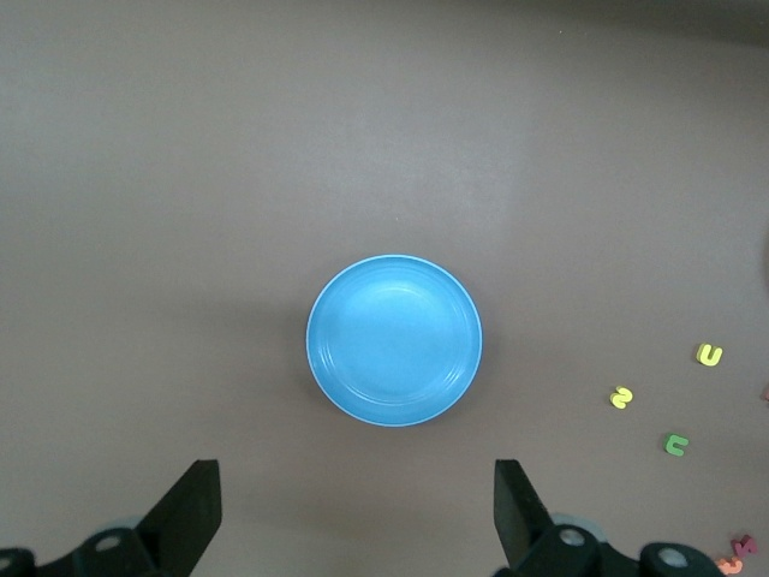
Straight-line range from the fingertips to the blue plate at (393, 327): 38 centimetres.
